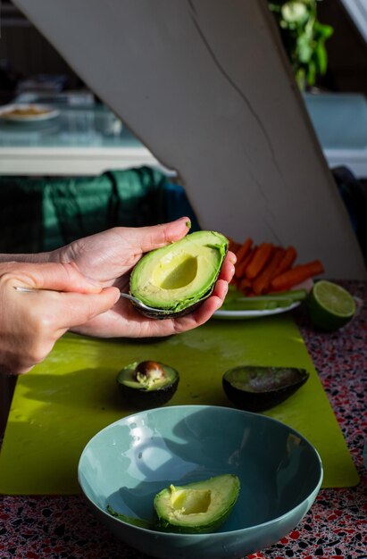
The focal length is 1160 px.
Along its longest axis, how long is the halved avocado located at (179, 274)? Measure in metres. -> 0.10 m.
Which of the lime half located at (329, 305) or the halved avocado located at (179, 274) is the shorter distance from the camera? -> The halved avocado.
Any idea how wide the halved avocado located at (179, 274) is? Measure in metres. -> 0.06 m.
The lime half located at (329, 305) — how wide is it in reality? Measure in metres. -> 0.06 m.
What distance separates the carrot stick located at (296, 275) from the camera? Measure in metres. -> 1.32 m.
distance from the halved avocado located at (179, 274) to the lime half located at (329, 305)? Measure in metres. -> 0.24 m.
